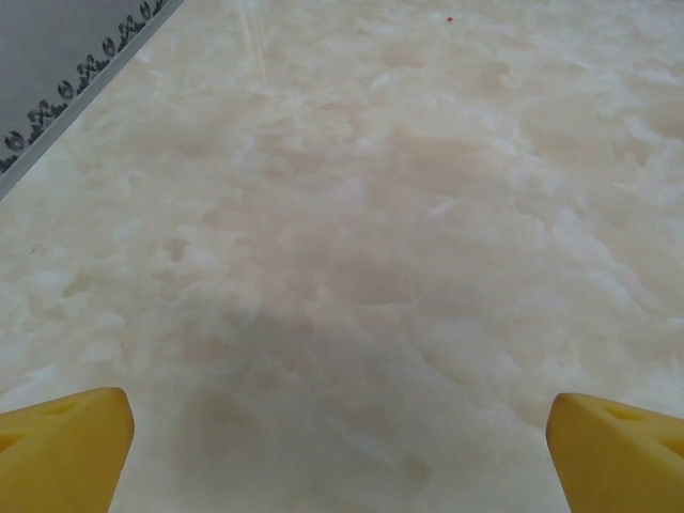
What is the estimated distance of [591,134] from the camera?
0.242m

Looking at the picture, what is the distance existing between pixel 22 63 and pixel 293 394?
305 mm

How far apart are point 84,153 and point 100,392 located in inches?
8.12

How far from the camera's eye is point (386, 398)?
0.170 m

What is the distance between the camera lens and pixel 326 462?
0.158m

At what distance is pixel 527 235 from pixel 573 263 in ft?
0.080

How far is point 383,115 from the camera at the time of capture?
25.4cm

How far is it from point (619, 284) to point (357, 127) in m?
0.159

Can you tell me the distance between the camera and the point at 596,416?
7.8cm

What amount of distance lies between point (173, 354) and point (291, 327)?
0.170 feet

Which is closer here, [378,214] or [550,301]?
[550,301]

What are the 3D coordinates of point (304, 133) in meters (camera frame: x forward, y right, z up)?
(0.248, -0.018, 0.075)

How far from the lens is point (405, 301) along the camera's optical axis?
191 mm

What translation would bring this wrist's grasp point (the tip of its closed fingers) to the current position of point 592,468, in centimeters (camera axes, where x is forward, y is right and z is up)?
(-1.5, 4.8, -0.5)

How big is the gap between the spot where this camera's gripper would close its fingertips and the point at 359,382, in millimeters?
82

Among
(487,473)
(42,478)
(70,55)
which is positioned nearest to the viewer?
(42,478)

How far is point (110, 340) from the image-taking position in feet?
0.606

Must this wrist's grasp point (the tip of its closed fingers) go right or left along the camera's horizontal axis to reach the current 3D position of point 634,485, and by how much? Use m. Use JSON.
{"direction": "right", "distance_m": 0.049}

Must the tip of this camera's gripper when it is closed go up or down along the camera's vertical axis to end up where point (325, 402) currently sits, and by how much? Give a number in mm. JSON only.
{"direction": "down", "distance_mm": 23}

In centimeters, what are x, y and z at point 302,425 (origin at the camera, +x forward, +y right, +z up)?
(16.5, -1.3, -6.5)

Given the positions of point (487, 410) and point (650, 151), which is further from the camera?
point (650, 151)

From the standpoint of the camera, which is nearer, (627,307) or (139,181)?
(627,307)

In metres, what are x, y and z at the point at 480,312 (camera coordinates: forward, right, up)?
(0.188, 0.065, -0.024)

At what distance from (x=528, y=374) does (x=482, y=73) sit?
19.7cm

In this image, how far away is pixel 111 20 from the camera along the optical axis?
353mm

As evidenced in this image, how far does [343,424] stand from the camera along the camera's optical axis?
0.165 m

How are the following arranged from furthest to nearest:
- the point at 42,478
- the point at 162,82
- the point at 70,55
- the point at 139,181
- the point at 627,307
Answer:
the point at 70,55 > the point at 162,82 > the point at 139,181 > the point at 627,307 > the point at 42,478
